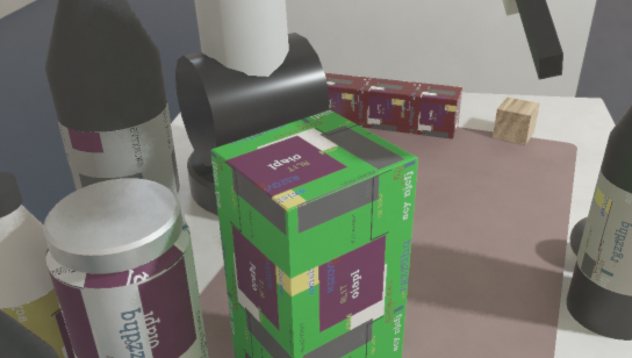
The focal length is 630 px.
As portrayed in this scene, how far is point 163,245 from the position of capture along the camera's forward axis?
310 millimetres

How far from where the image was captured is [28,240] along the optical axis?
34.1cm

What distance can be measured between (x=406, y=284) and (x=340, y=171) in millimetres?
90

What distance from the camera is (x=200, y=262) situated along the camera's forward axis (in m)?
0.527

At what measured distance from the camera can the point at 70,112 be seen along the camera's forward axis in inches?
15.79

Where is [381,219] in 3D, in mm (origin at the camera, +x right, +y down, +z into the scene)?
(33, 20, 319)

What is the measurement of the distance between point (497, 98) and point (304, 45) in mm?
337

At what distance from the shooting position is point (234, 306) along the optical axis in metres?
0.375

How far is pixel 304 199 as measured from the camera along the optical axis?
284 mm

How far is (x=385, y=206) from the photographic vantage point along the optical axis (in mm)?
316

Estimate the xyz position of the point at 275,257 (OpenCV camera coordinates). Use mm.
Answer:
(-19, 38, 303)

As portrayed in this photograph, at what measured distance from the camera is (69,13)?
38.2cm

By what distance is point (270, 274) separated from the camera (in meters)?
0.315

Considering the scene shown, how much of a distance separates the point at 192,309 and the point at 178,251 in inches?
1.63

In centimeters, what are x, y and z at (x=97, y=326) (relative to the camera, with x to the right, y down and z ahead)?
(-11.1, 7.5, 31.3)
